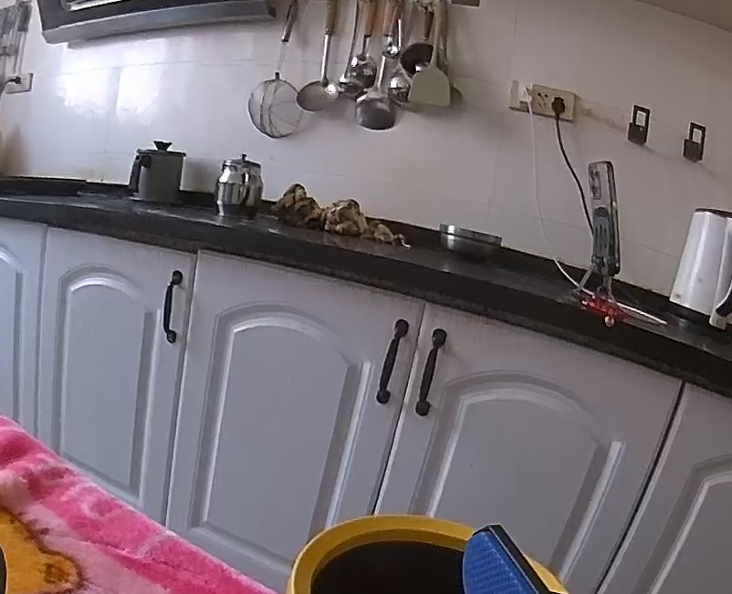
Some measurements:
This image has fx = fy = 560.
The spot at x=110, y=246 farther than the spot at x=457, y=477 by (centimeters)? Around 17.3cm
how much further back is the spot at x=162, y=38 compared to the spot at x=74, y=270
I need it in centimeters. Around 52.6cm
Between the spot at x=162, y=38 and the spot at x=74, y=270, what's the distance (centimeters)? Around 92.5cm
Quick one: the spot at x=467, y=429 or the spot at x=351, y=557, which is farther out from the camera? The spot at x=467, y=429
